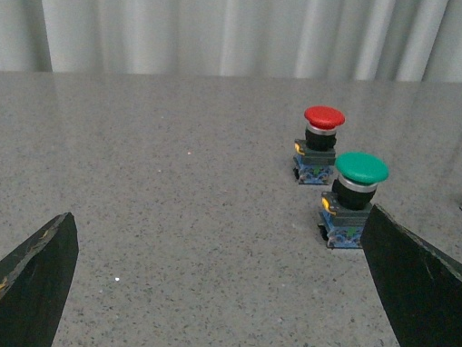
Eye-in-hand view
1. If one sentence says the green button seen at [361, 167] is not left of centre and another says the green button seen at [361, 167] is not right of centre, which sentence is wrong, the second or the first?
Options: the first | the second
the second
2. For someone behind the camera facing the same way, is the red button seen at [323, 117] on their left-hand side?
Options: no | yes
no
